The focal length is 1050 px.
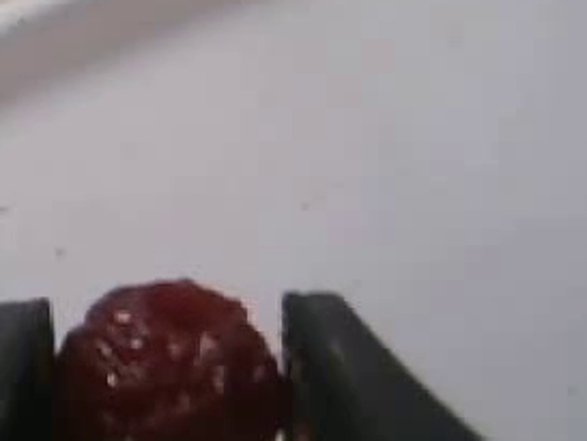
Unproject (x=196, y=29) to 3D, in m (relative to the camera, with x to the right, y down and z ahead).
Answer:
(-0.021, -0.042, 0.228)

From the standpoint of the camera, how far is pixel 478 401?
0.716 feet

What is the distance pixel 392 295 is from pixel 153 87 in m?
0.067

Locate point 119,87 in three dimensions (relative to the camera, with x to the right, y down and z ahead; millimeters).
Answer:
(-39, -29, 232)

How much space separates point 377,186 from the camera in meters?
0.222

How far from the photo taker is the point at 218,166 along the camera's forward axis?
0.749ft

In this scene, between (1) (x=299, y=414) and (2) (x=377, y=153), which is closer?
(1) (x=299, y=414)

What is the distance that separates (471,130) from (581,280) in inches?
1.37

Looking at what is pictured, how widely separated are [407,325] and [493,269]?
0.020 m

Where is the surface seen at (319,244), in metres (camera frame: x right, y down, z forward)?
(0.005, 0.005, 0.224)

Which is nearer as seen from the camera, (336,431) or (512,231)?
(336,431)

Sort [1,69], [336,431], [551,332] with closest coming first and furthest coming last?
[336,431]
[551,332]
[1,69]

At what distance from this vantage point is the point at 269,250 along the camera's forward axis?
0.742ft

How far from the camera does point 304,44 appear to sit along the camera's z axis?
0.224 metres

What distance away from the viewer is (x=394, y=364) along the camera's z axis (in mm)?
102

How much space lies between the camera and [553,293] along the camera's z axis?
0.216m

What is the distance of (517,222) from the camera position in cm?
21.7

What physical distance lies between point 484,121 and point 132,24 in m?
0.078

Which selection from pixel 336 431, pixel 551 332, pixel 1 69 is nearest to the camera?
pixel 336 431

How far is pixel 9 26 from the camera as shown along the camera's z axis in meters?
0.233

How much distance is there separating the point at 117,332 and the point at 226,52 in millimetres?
121

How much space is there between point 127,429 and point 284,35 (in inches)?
5.10

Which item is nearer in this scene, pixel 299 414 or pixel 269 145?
pixel 299 414
